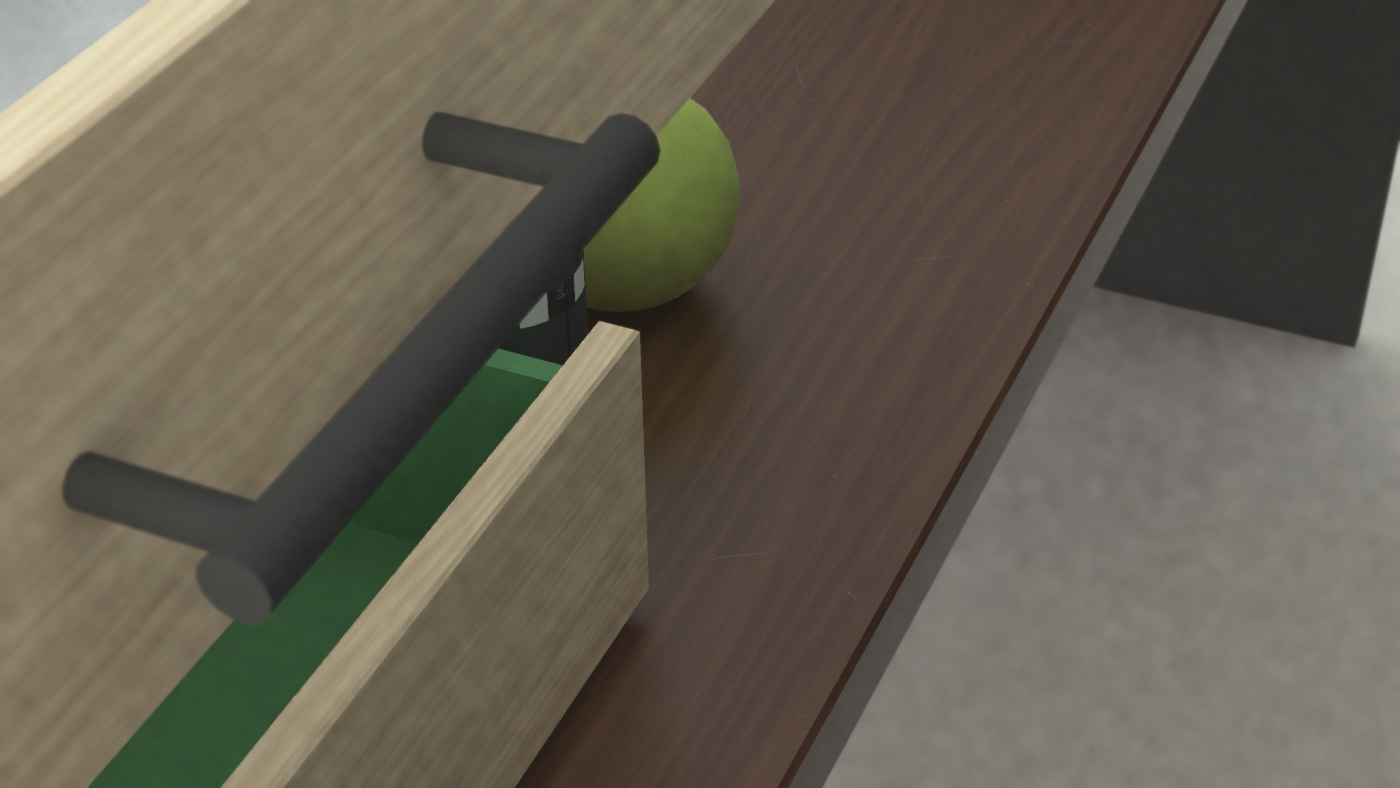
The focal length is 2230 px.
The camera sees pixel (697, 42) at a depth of 456 mm.
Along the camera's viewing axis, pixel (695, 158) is 723 mm out.
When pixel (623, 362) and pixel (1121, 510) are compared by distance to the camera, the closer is pixel (623, 362).
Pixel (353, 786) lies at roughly 491 mm from the camera.
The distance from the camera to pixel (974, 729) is 1647 mm.
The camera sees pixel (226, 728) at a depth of 598 mm.
